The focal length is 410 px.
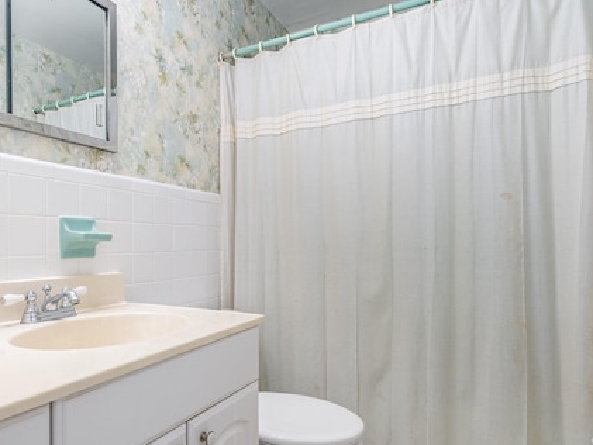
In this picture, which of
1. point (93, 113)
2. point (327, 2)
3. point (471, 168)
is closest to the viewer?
point (93, 113)

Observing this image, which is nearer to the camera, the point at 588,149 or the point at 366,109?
the point at 588,149

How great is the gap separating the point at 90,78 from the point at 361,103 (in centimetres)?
101

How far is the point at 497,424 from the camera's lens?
1.47m

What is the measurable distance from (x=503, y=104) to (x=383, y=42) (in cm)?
50

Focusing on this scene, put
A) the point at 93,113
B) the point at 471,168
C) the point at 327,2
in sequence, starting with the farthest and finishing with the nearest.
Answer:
the point at 327,2 → the point at 471,168 → the point at 93,113

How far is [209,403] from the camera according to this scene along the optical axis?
2.88 feet

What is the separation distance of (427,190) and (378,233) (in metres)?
0.23

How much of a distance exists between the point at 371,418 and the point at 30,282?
4.36 feet

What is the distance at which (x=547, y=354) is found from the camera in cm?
146

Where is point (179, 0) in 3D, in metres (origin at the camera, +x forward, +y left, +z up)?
(1.66, 0.48, 0.90)

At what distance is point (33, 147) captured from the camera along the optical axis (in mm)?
1062

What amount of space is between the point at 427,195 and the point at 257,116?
82 centimetres

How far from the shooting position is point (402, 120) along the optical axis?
5.39ft

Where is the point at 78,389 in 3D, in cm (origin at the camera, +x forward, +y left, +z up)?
(54, 32, -24)

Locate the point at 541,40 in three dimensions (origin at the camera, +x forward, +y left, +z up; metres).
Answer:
(1.50, -0.80, 0.60)

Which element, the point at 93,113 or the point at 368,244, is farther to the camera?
the point at 368,244

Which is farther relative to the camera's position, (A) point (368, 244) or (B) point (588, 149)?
(A) point (368, 244)

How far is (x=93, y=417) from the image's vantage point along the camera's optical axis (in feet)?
1.92

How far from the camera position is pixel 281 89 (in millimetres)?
1845

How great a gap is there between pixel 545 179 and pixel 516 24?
1.75ft

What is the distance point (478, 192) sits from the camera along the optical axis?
1542 mm

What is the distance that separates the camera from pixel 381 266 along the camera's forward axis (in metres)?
1.63
